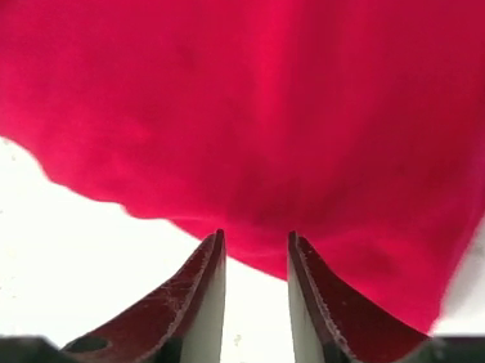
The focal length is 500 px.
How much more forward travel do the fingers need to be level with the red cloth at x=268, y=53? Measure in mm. 57 millimetres
